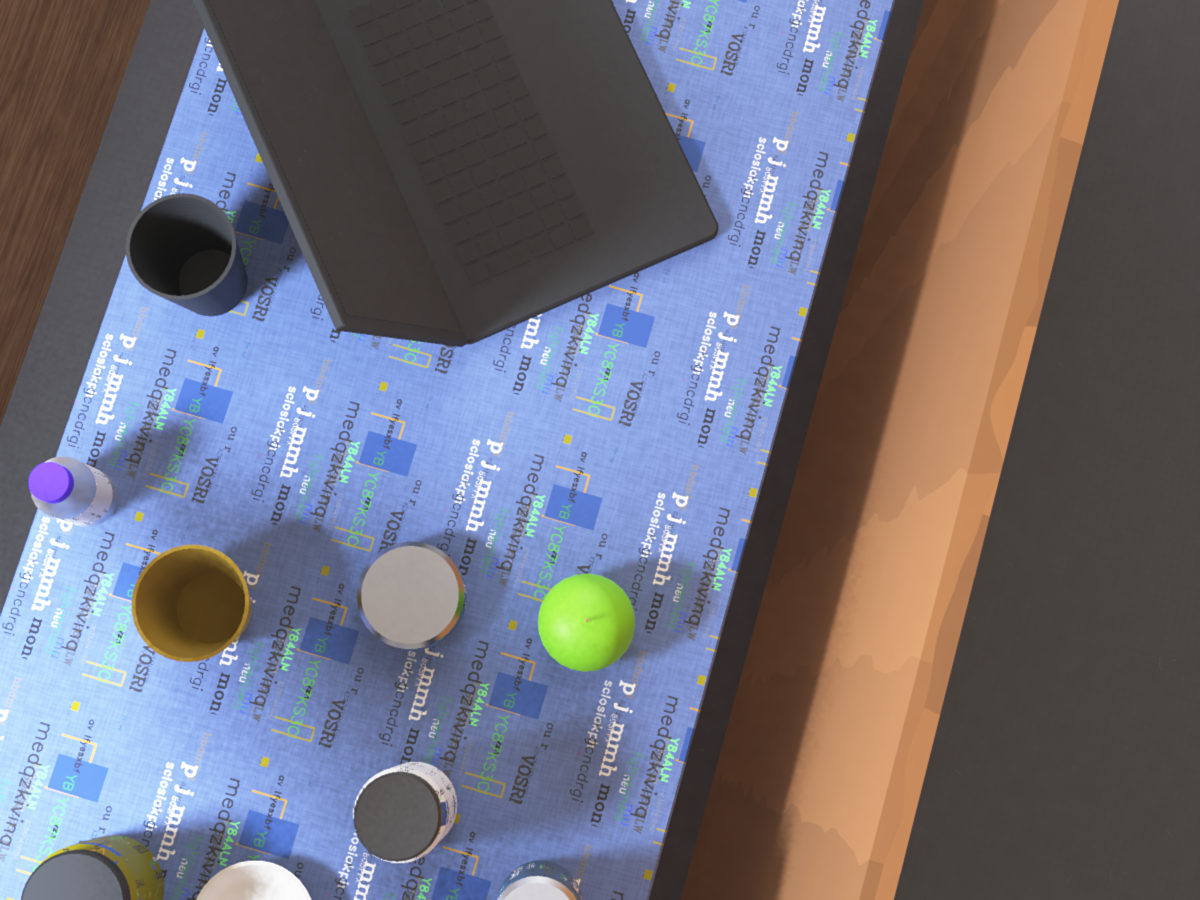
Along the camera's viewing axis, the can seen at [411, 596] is 1.3 m out.
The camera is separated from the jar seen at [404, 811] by 1.1 m.
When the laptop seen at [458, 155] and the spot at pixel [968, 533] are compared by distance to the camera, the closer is the spot at pixel [968, 533].
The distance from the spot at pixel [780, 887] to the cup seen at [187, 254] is 0.7 m.
